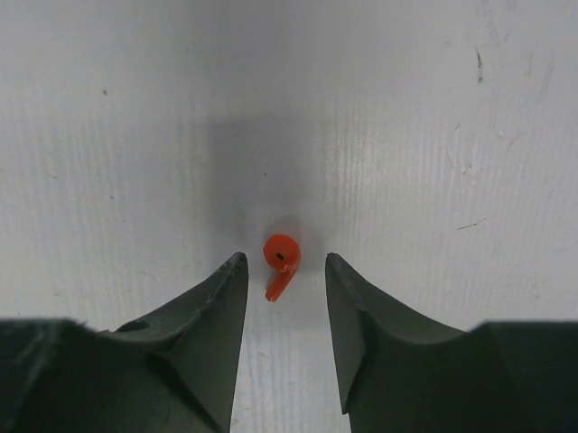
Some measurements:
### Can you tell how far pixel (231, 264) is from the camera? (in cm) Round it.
13cm.

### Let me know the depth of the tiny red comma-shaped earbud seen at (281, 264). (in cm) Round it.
15cm.

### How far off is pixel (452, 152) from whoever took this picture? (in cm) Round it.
15cm.

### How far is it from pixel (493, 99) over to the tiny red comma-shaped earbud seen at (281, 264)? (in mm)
114mm.

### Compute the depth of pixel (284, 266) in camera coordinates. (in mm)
154mm.

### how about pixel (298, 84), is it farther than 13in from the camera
Nope.

